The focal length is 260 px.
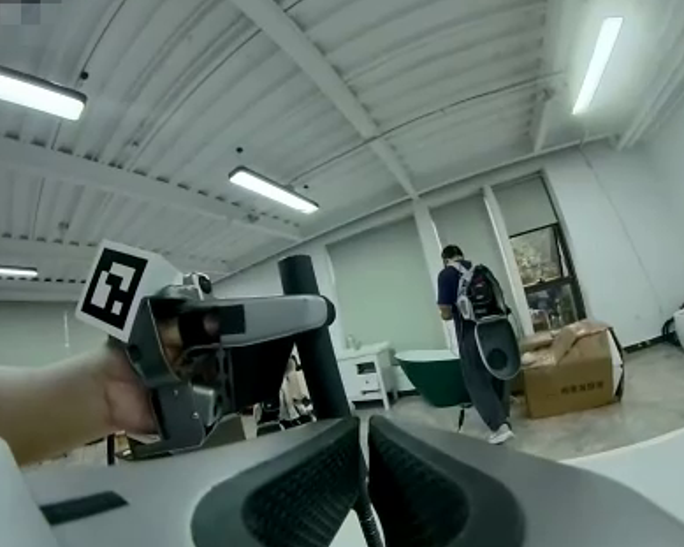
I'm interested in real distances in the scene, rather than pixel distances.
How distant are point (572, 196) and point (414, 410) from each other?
10.859 ft

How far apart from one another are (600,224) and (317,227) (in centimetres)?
389.1

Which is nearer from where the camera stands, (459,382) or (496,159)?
(459,382)

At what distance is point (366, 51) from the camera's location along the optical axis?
5.129 feet

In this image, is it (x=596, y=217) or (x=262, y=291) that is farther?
(x=262, y=291)

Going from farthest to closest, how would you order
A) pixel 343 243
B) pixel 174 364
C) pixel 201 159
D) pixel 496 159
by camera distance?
1. pixel 343 243
2. pixel 496 159
3. pixel 201 159
4. pixel 174 364

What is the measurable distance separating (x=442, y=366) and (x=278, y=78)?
2926 mm

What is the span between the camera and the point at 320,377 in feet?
0.657

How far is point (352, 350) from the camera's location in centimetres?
362.7

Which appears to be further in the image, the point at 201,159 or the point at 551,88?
the point at 201,159

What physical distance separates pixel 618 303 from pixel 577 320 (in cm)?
57.6

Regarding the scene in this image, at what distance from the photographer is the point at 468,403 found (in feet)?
7.892

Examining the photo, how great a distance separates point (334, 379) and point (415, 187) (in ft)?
11.697

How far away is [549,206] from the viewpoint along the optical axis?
9.303 ft

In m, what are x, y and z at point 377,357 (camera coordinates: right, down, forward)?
(0.434, 1.063, 3.217)

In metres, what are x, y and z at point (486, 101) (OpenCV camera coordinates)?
(1.314, -1.666, 2.083)

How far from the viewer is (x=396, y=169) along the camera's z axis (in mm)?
2804

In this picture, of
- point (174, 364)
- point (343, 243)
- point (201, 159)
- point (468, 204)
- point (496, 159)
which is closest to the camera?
point (174, 364)

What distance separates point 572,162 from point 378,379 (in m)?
3.782

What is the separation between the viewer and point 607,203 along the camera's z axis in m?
2.309

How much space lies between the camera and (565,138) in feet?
7.981

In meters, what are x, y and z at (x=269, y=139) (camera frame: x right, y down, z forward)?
(-0.657, -1.197, 2.263)

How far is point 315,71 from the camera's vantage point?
1.491 metres
